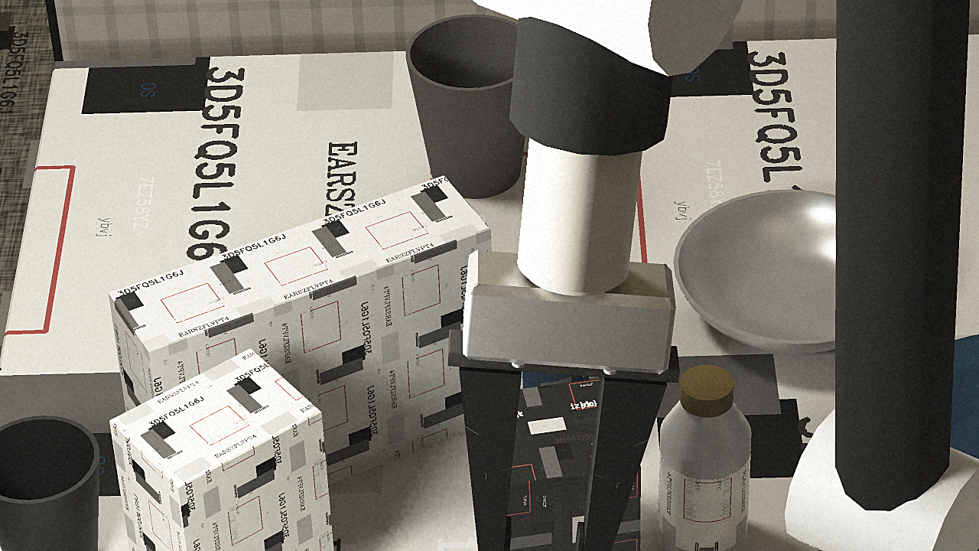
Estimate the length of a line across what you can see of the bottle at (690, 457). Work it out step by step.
Real size ≈ 5.1 cm
Endpoints: (659, 457), (749, 458)
Size in the image = √((749 − 659)² + (458 − 457)²) = 90 px
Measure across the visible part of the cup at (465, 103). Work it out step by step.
Real size ≈ 12.3 cm
Endpoints: (459, 15), (472, 198)
Size in the image = √((472 − 459)² + (198 − 15)²) = 183 px
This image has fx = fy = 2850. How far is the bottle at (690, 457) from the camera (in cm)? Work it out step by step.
Depth = focal length × real size ÷ size in the image = 2850 × 5.1 ÷ 90 = 161.5 cm
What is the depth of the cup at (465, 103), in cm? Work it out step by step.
Depth = focal length × real size ÷ size in the image = 2850 × 12.3 ÷ 183 = 191.6 cm
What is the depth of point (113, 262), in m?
1.894
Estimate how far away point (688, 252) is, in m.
1.842
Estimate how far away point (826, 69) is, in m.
2.039
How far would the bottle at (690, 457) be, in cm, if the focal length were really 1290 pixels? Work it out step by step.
Depth = focal length × real size ÷ size in the image = 1290 × 5.1 ÷ 90 = 73.1 cm
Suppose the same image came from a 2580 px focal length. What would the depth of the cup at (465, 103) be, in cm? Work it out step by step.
Depth = focal length × real size ÷ size in the image = 2580 × 12.3 ÷ 183 = 173.4 cm
